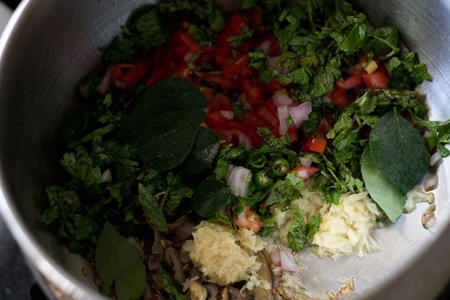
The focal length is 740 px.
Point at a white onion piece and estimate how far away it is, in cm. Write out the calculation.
Position in the image: (238, 180)
Opposite edges: (237, 166), (240, 196)
Apparent span = √((240 - 237)² + (196 - 166)²) = 30 px
Actual span ≈ 1.6 cm
Depth = focal length × actual span / apparent span = 740 × 1.6 / 30 = 39.5 cm
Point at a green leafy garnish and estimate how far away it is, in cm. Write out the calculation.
Position in the image: (399, 151)
Opposite edges: (383, 115), (414, 185)
Apparent span = √((414 - 383)² + (185 - 115)²) = 77 px
Actual span ≈ 4.0 cm
Depth = focal length × actual span / apparent span = 740 × 4.0 / 77 = 38.4 cm
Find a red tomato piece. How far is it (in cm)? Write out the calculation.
Position in the image: (351, 82)
Opposite edges: (336, 85), (362, 79)
Apparent span = √((362 - 336)² + (85 - 79)²) = 27 px
Actual span ≈ 1.5 cm
Depth = focal length × actual span / apparent span = 740 × 1.5 / 27 = 41.1 cm
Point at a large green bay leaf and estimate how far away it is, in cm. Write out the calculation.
Position in the image: (162, 105)
Opposite edges: (118, 133), (196, 86)
Apparent span = √((196 - 118)² + (133 - 86)²) = 91 px
Actual span ≈ 4.9 cm
Depth = focal length × actual span / apparent span = 740 × 4.9 / 91 = 39.8 cm
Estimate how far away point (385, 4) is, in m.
0.393
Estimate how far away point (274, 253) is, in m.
0.405
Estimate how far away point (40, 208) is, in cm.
36.8
